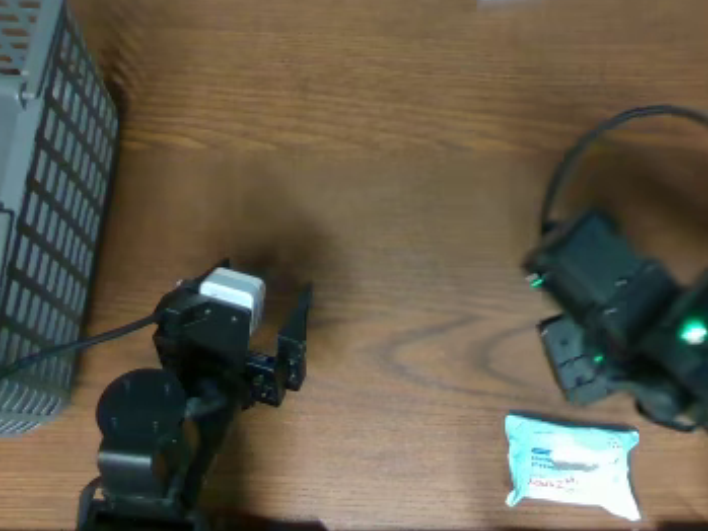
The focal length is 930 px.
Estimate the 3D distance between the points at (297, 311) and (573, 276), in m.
0.27
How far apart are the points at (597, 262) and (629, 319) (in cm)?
3.9
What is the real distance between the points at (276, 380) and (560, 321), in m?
0.22
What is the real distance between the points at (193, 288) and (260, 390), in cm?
9.7
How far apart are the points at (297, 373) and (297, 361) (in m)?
0.01
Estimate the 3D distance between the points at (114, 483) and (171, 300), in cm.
16.1
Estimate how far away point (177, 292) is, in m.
0.73
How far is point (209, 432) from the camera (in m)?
0.68
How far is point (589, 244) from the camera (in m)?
0.56
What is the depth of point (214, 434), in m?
0.69
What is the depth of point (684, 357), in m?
0.50
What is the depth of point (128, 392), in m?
0.61
